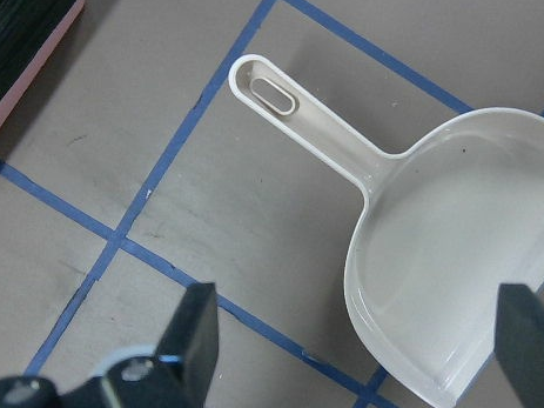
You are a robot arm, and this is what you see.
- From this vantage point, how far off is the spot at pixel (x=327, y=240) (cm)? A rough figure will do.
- 43 centimeters
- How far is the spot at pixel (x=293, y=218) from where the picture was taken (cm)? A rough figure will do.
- 44 centimeters
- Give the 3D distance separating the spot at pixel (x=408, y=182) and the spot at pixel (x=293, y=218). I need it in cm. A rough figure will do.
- 10 centimeters
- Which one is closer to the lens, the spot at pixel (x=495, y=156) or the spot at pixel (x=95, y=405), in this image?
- the spot at pixel (x=95, y=405)
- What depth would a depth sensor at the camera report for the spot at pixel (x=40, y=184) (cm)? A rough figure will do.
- 44 centimeters
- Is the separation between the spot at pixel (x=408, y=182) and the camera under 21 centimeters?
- nope
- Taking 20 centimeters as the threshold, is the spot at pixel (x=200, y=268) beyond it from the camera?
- yep
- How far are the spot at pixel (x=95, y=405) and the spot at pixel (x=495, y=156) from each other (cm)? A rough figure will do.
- 38 centimeters
